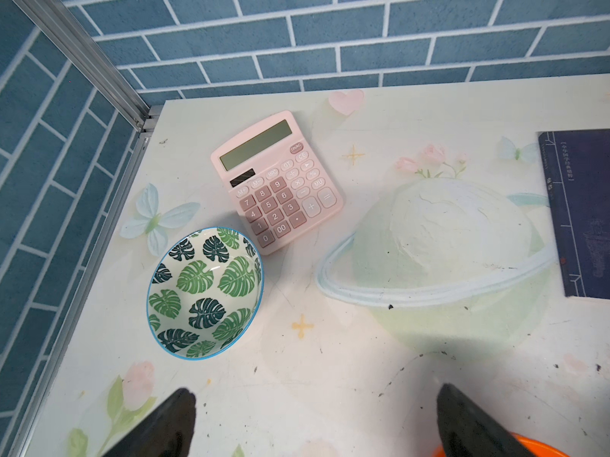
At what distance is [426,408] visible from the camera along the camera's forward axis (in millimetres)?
220

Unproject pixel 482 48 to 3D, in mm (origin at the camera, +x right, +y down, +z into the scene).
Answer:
(228, -216, 334)

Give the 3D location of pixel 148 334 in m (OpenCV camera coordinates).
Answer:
(-0.182, 0.116, 0.301)

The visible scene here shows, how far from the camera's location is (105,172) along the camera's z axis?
0.450 m

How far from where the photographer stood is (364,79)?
1.299ft

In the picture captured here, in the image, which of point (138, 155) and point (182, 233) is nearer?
point (182, 233)

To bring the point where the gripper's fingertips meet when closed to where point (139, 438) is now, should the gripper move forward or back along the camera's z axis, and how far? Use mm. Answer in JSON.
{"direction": "back", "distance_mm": 23}

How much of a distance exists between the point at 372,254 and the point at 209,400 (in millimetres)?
222

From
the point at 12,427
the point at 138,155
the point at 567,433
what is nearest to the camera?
the point at 567,433

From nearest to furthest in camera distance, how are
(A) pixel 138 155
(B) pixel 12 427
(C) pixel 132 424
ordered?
(C) pixel 132 424 < (B) pixel 12 427 < (A) pixel 138 155

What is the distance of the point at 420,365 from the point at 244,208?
0.815 ft

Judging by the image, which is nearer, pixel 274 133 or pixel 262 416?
pixel 262 416

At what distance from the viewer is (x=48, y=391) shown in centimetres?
32.4

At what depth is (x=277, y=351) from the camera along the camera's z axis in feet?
0.866

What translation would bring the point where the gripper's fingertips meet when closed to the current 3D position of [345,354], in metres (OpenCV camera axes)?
(0.037, 0.064, 0.158)

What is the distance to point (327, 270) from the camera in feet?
0.942

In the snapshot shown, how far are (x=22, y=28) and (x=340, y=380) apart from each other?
55.1 cm

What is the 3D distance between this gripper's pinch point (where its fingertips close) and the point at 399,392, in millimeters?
184

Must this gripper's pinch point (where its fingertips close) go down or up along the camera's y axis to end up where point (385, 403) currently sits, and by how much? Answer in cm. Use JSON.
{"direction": "down", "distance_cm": 9.7}

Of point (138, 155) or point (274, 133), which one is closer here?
point (274, 133)

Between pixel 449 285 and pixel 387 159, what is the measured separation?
16.2 cm

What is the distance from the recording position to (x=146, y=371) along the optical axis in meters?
0.283

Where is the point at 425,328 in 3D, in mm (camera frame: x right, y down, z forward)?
(121, 94, 246)

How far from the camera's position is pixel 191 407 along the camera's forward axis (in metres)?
0.087

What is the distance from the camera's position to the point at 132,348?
0.976 ft

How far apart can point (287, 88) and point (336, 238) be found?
265mm

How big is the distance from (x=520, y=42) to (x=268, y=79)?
13.43 inches
